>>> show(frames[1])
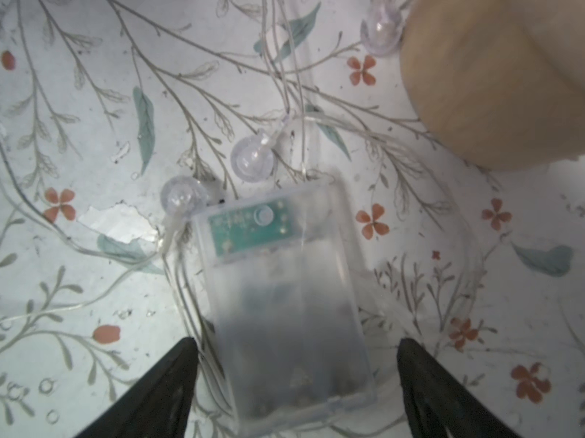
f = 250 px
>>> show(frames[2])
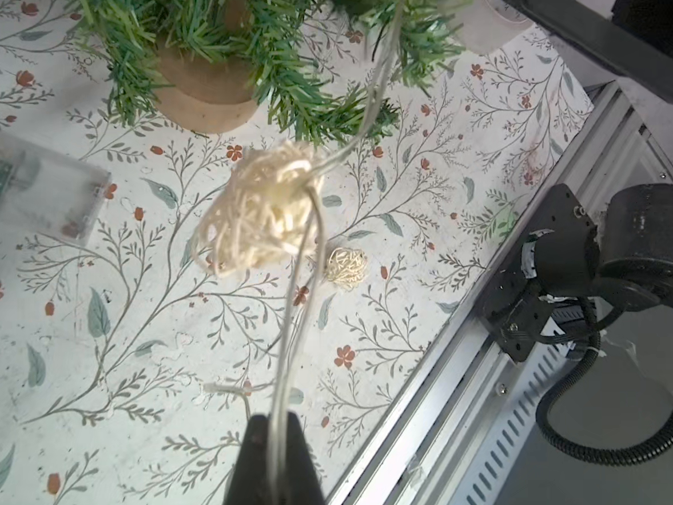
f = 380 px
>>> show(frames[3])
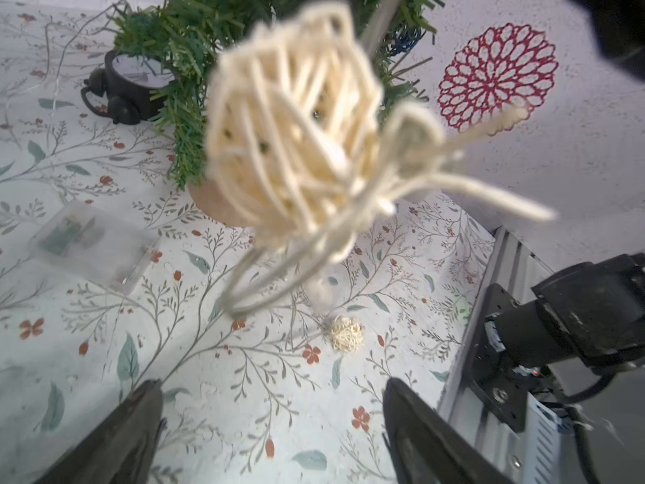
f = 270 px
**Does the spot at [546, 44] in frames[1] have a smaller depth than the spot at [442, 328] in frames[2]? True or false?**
True.

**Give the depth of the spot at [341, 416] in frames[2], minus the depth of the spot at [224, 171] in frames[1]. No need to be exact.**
218 millimetres.

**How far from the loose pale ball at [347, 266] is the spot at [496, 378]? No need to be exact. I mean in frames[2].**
183 millimetres.

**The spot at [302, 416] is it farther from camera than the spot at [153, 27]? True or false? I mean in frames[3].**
True.

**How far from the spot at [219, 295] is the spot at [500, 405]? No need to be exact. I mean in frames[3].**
312 millimetres.

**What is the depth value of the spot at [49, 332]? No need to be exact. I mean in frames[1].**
104 millimetres.

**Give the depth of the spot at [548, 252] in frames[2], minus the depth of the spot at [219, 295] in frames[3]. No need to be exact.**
174 millimetres.

